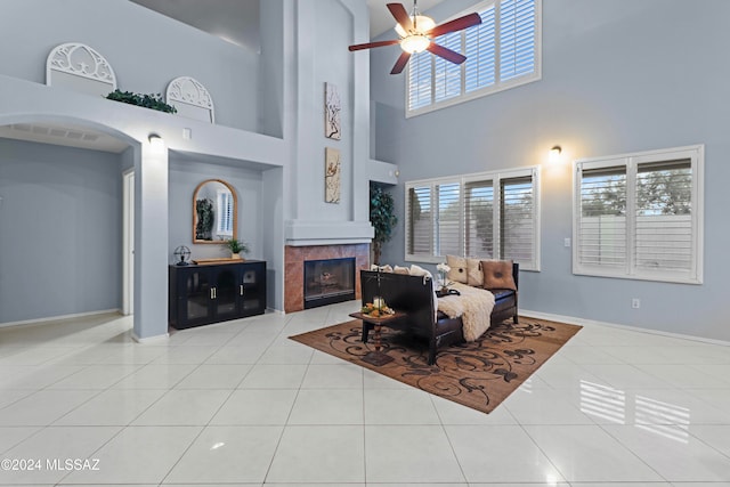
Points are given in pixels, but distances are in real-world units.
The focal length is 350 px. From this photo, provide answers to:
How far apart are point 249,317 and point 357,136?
3.67 m

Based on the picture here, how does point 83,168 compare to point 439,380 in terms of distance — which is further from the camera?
point 83,168

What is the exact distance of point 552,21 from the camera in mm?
5270

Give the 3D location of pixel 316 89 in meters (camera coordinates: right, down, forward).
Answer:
(-0.81, -2.58, 5.79)

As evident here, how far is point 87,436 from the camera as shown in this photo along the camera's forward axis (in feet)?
7.30

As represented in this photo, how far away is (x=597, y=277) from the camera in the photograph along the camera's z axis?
495cm

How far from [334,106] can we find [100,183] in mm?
3953

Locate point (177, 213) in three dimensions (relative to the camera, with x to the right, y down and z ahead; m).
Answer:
(-2.73, -0.43, 5.04)

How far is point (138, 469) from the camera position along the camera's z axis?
192 cm

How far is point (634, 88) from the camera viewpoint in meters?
4.60

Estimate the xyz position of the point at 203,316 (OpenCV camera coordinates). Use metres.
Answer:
(-2.26, 1.02, 4.84)

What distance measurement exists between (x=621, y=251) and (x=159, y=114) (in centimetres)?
625

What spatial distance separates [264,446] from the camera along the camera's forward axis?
2137 millimetres

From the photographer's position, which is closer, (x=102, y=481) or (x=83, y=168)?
(x=102, y=481)

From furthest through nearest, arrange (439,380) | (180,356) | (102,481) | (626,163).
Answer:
(626,163) → (180,356) → (439,380) → (102,481)

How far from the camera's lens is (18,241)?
4816 mm

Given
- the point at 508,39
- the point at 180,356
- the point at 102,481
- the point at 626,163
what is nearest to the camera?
the point at 102,481

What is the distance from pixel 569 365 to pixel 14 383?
16.7 feet

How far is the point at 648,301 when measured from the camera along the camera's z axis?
4.54 meters

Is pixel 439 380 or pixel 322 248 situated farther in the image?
pixel 322 248

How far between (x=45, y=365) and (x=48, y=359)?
7.4 inches

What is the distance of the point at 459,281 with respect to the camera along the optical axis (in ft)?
17.3

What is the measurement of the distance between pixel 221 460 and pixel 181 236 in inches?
152
